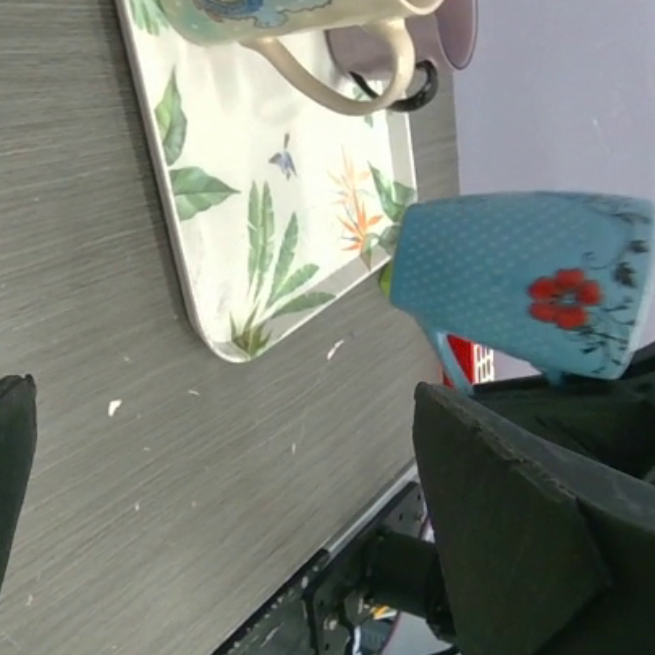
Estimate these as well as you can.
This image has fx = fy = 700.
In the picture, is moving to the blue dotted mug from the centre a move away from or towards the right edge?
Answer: Towards.
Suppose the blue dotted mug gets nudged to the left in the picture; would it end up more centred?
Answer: Yes.
